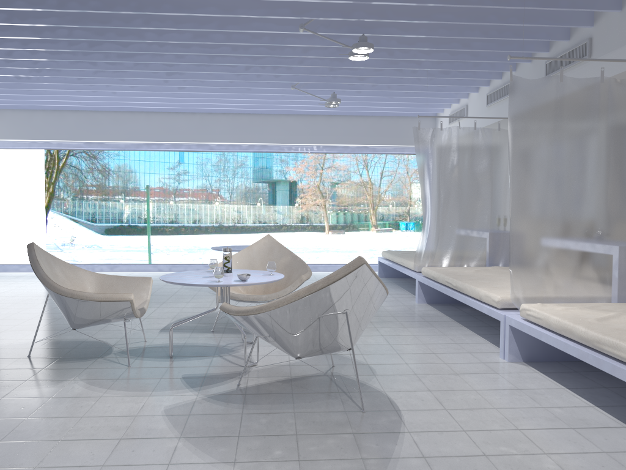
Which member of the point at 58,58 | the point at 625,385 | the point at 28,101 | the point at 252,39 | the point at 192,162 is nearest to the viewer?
the point at 625,385

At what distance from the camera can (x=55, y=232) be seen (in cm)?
993

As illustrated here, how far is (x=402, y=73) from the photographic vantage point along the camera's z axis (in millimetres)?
5987

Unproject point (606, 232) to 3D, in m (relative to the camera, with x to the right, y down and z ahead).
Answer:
(1.96, -0.02, 3.62)

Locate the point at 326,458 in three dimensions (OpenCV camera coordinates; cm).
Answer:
(5, 88, 215)

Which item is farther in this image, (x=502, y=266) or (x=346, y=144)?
(x=346, y=144)

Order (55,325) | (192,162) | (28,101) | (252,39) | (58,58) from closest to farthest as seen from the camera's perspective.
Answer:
(55,325), (252,39), (58,58), (28,101), (192,162)

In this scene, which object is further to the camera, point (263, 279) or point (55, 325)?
point (55, 325)

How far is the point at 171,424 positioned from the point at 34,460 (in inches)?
22.4

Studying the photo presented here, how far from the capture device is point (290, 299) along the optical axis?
2600mm

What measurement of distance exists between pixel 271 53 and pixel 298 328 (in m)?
3.34

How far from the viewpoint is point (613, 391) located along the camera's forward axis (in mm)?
2956

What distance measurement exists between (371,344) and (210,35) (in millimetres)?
3013

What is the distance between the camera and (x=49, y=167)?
32.4 ft

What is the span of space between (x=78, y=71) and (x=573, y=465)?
6.04 metres

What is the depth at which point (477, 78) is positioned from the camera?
6.05 meters

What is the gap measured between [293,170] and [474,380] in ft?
24.4

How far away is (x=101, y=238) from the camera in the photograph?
32.8ft

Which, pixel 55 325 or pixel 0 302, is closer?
pixel 55 325

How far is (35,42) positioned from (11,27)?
1.16 ft

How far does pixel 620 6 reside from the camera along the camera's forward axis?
3976 millimetres

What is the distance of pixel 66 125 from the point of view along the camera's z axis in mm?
8151

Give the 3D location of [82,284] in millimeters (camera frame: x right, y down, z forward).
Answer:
(-1642, 354, 3857)
